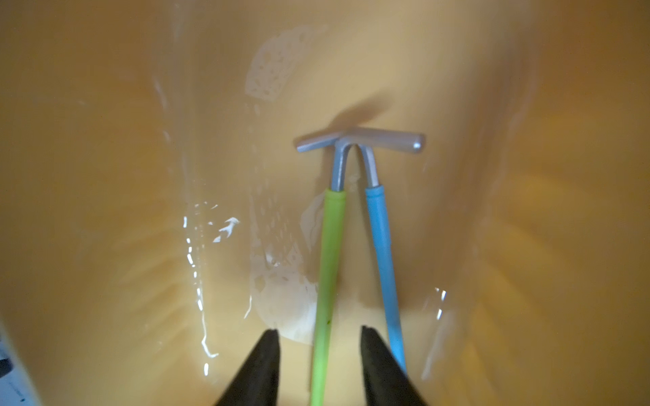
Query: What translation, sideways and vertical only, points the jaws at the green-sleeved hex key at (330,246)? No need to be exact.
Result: Right: 0 cm / up: 3 cm.
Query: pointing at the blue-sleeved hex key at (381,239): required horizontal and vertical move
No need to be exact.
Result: Right: 2 cm / up: 4 cm.
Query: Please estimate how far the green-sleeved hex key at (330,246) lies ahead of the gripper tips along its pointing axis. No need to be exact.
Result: 2 cm.
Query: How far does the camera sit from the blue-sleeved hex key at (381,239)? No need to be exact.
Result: 9 cm.
